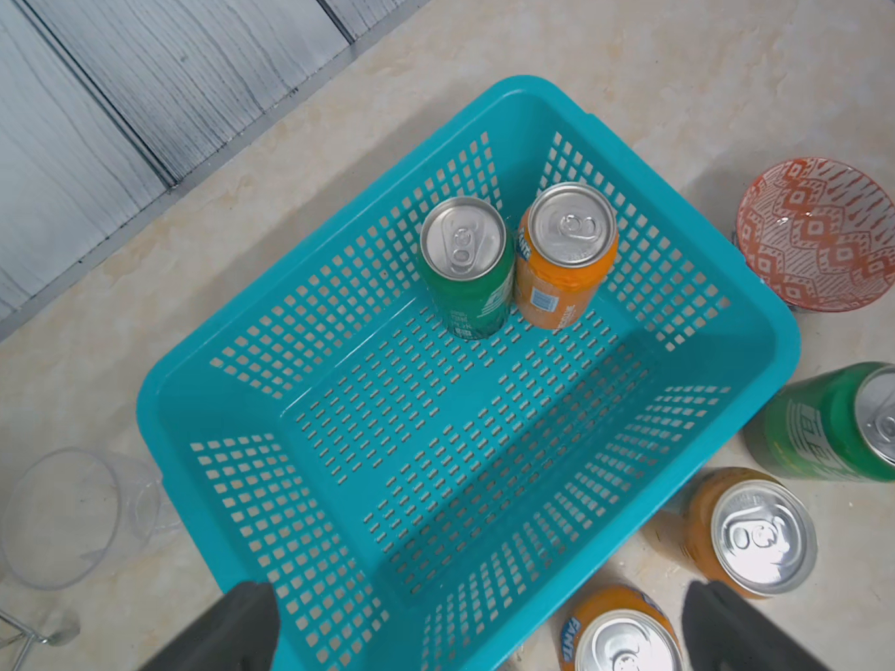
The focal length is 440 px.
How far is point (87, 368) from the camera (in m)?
0.393
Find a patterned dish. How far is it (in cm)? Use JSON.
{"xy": [819, 230], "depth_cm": 35.4}
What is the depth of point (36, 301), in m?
0.420
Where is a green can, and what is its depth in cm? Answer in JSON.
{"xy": [867, 421], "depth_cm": 23.7}
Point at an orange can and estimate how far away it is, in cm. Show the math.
Pixel: (566, 233)
Endpoints: (516, 253), (614, 258)
Span in pixels = sqrt((614 - 516)**2 + (258 - 253)**2) = 98 px
Actual span ~ 5.9 cm
Depth = focal length * actual span / span in pixels = 440 * 5.9 / 98 = 26.5 cm
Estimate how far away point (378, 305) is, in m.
0.363
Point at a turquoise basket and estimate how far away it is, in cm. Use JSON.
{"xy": [401, 470], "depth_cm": 35.2}
